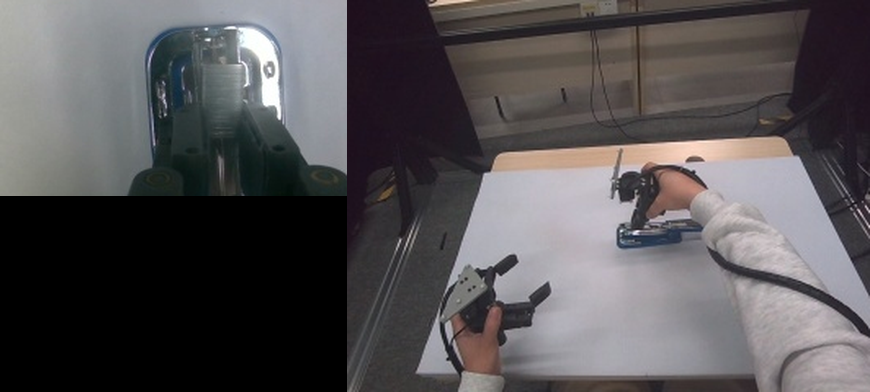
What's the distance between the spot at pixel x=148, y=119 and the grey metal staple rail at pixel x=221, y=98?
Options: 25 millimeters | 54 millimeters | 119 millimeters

54 millimeters

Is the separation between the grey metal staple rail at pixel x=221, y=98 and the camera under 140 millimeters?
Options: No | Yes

Yes

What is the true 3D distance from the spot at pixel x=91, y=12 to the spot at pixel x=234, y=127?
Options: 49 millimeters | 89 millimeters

89 millimeters

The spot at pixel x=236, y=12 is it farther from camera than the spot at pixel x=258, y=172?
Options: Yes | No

Yes

